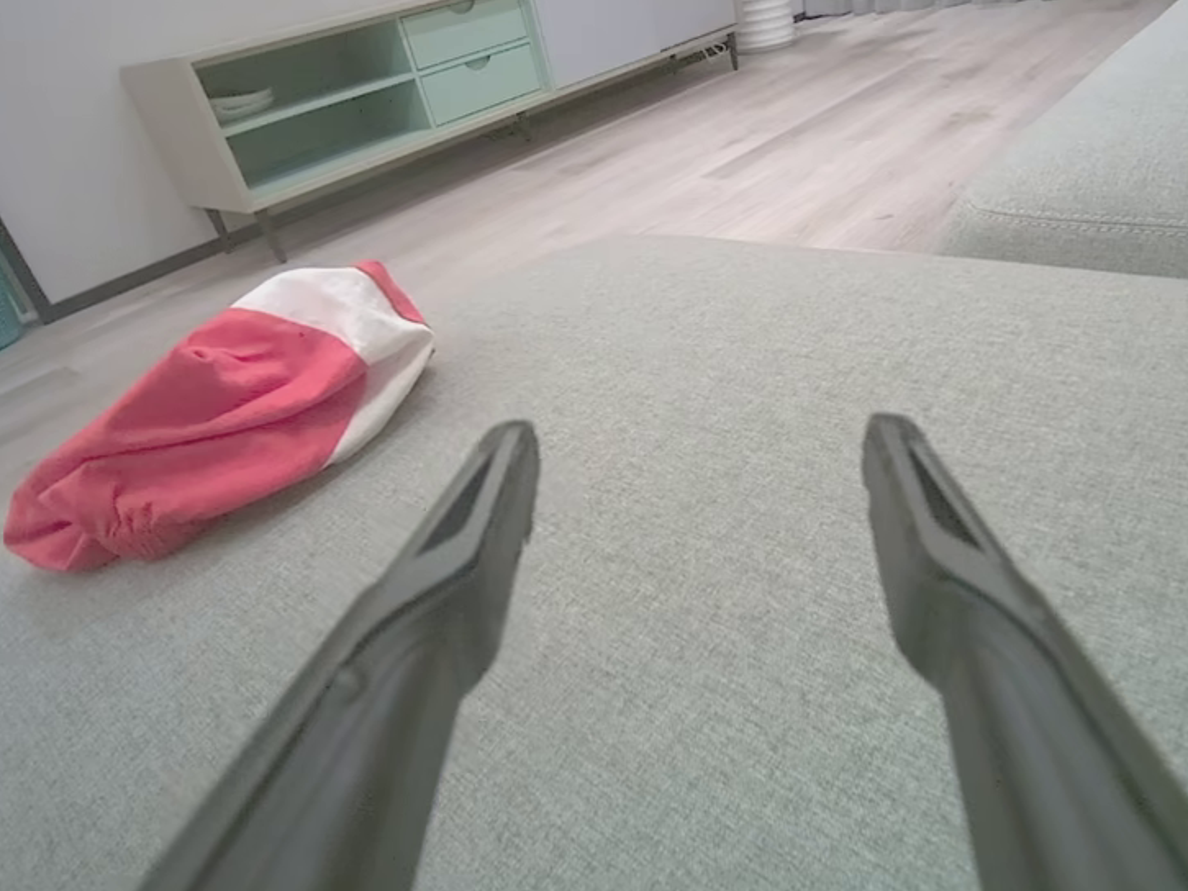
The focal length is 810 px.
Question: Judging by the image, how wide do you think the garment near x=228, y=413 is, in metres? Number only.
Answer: 0.069

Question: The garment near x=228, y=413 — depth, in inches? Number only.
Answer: 13.1

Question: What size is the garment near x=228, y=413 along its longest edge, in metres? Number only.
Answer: 0.191

